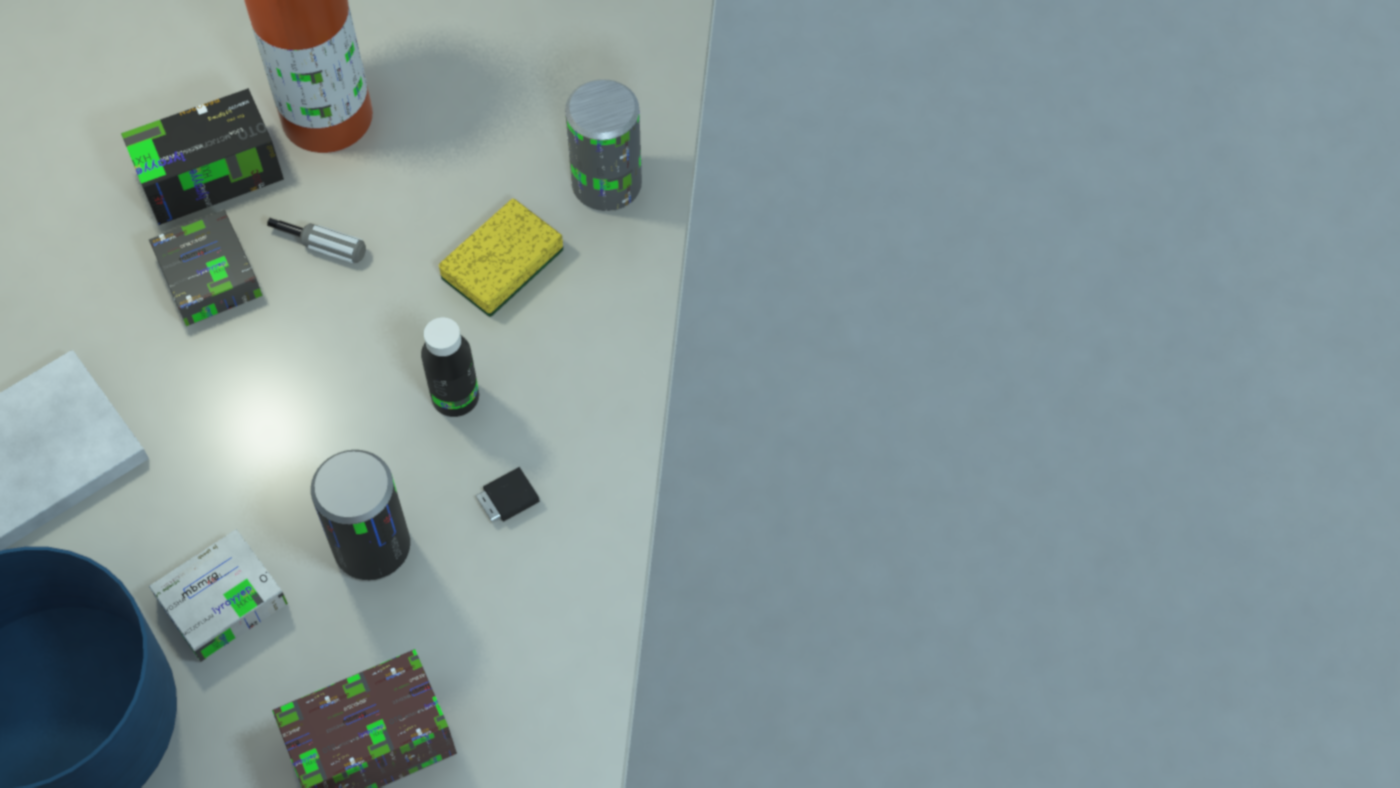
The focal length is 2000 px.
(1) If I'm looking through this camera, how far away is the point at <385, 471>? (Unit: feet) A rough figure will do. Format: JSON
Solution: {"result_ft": 5}
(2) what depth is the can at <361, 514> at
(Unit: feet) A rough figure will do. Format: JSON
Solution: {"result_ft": 5}
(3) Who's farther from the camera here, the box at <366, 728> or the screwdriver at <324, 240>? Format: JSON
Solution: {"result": "screwdriver"}
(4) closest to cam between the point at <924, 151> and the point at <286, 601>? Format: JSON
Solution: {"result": "point at <286, 601>"}
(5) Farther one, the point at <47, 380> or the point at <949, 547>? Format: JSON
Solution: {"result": "point at <949, 547>"}
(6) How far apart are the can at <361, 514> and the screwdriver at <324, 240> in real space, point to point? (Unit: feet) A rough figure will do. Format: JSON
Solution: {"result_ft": 1}
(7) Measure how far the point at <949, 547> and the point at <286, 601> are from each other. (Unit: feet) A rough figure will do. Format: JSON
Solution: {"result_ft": 4}
